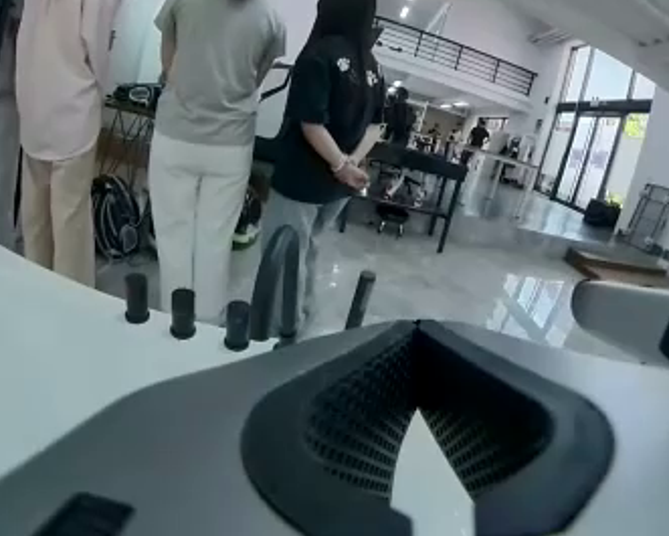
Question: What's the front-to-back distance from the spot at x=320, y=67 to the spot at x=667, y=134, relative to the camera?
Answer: I'd say 1.72 m.

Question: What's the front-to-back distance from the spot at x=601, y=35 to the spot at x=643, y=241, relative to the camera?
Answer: I'd say 1.44 m.

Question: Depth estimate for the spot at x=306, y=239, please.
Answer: It's roughly 1.22 m from the lens.

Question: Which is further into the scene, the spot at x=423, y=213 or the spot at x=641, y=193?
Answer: The farther one is the spot at x=641, y=193.

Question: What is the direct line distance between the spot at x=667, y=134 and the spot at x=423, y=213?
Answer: 4.29 m or so.

